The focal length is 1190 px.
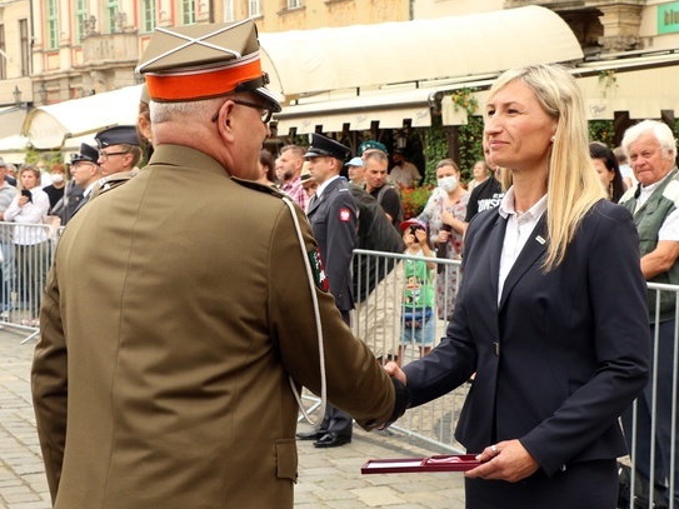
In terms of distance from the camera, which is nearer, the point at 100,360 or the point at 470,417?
the point at 100,360

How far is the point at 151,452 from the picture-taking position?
104 inches

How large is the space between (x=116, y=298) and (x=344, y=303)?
5.68 metres

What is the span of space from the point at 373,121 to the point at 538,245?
20.6 metres

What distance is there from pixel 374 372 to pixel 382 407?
155 mm

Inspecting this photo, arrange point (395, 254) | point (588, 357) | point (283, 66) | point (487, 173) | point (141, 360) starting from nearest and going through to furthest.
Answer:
point (141, 360)
point (588, 357)
point (395, 254)
point (487, 173)
point (283, 66)

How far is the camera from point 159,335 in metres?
2.66

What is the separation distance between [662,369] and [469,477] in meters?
3.09

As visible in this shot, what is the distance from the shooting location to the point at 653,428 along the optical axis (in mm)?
5969

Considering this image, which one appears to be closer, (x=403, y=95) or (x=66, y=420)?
(x=66, y=420)

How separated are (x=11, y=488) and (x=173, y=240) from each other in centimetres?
486

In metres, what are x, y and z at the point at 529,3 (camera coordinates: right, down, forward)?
(4.24, -5.61, 26.54)

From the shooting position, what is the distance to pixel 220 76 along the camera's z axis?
280 centimetres

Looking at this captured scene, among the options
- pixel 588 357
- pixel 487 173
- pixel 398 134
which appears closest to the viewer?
pixel 588 357

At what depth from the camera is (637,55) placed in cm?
2331

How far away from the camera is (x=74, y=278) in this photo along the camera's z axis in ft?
9.22

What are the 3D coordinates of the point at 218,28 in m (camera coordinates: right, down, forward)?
(-0.30, -0.56, 2.95)

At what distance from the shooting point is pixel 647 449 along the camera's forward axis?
617 cm

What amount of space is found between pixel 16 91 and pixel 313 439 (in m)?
47.6

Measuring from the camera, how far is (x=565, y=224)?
3233 millimetres

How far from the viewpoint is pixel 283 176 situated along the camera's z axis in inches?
448

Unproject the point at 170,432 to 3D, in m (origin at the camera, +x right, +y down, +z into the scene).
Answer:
(-0.37, 0.39, 2.64)

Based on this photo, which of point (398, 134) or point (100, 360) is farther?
point (398, 134)
